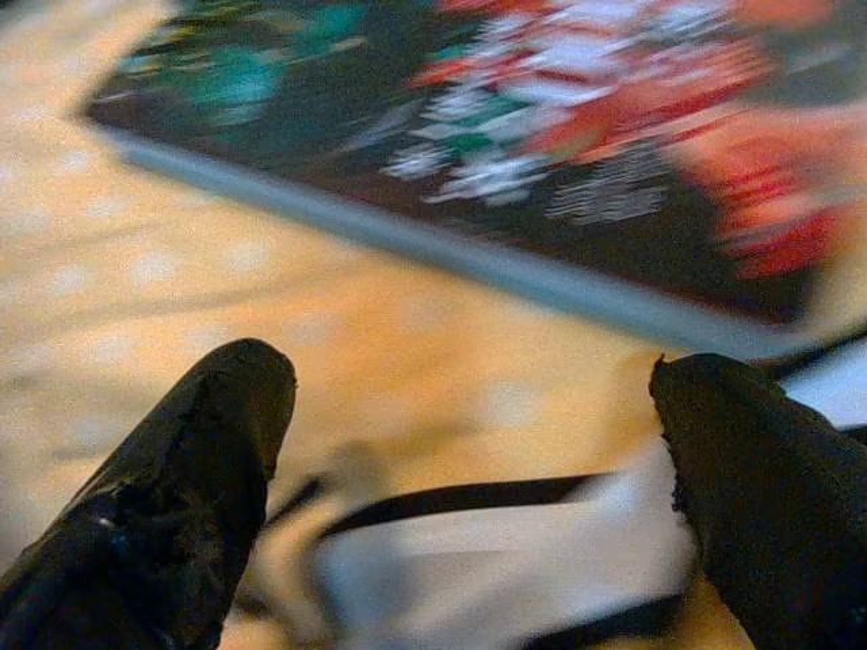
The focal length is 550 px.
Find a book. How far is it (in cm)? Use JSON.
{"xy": [627, 163], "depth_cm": 11.7}
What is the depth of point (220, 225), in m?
0.160
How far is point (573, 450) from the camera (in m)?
0.114
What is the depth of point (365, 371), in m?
0.131
